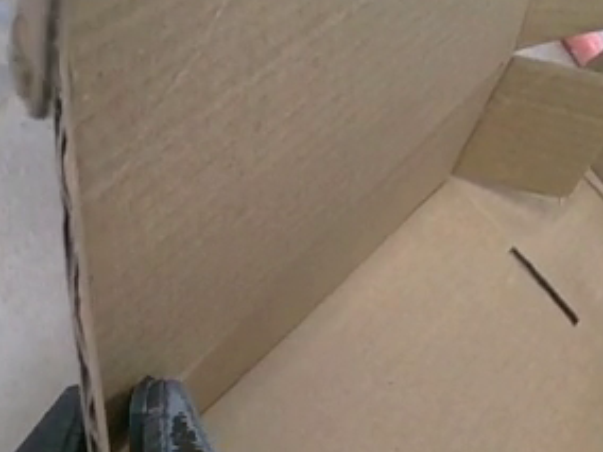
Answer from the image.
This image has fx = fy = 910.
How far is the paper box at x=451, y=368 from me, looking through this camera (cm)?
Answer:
It's about 25.5 cm away.
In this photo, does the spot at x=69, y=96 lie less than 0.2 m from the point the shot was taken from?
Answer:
Yep.
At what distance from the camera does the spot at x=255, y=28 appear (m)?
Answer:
0.121 m, roughly.
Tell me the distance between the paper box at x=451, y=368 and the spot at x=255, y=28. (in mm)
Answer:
I'd say 155 mm.
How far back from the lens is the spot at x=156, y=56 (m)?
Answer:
The camera is 0.103 m from the spot at x=156, y=56.
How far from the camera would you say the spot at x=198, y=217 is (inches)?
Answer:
5.0 in or so.
